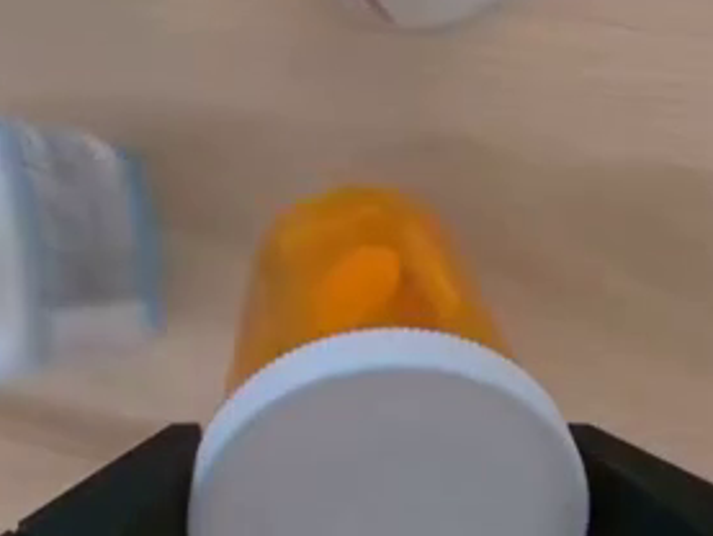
How far off is pixel (462, 411) from whoever took this picture?
Approximately 3.4 inches.
How far off is pixel (613, 408) from whoever took this picture?
About 7.2 inches.
Estimate, in the real 3D scene, the distance from pixel (96, 532) to pixel (462, 411).
Around 1.5 inches.
For this image, determine the depth of pixel (47, 137).
Close to 6.6 inches.
which of pixel (117, 215) and pixel (96, 532) does the camera see from farther away
Pixel (117, 215).
ok so pixel (129, 501) and pixel (534, 76), which one is further away from the camera in this shot
Pixel (534, 76) is deeper.
Let me check the distance from pixel (117, 215) to pixel (534, 76).
About 3.8 inches, straight-line.
What is the direct line distance between pixel (47, 137) and pixel (129, 501)?
About 4.3 inches apart.
